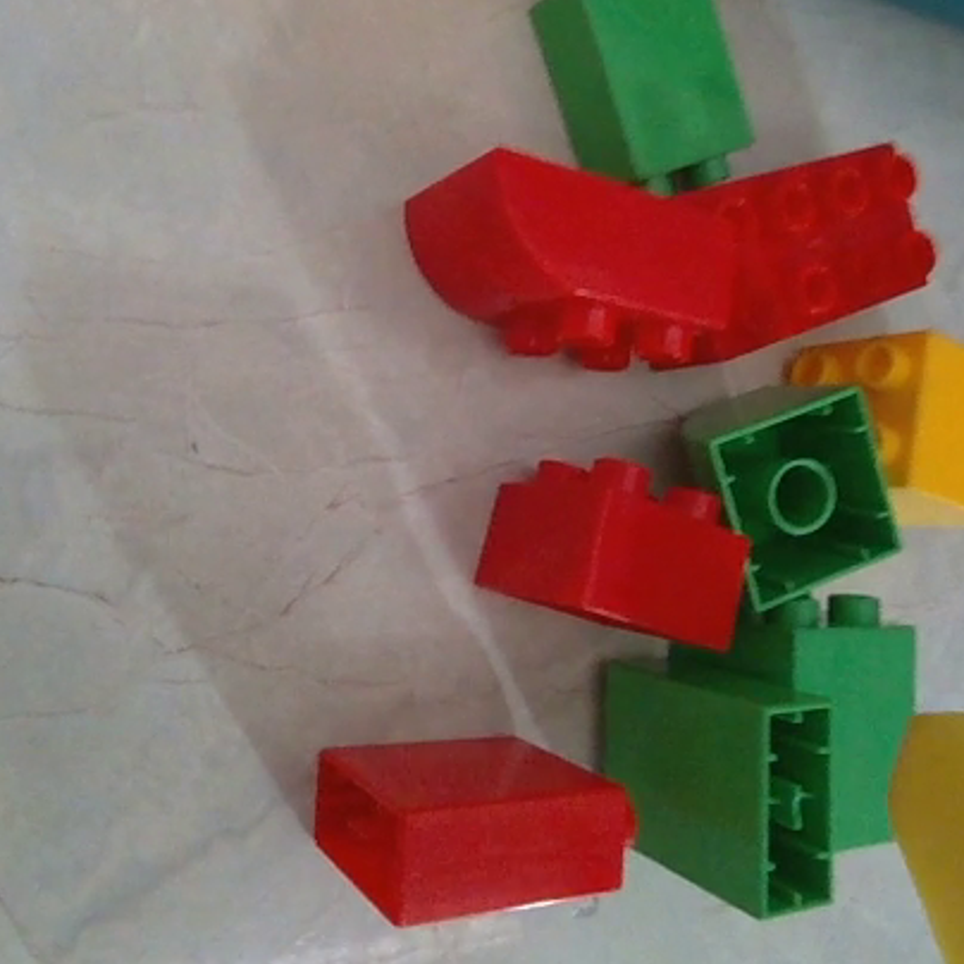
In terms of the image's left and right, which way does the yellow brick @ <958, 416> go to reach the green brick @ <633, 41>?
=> left
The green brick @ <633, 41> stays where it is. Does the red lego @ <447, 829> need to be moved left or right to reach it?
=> right
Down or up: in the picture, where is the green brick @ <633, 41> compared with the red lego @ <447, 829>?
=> up
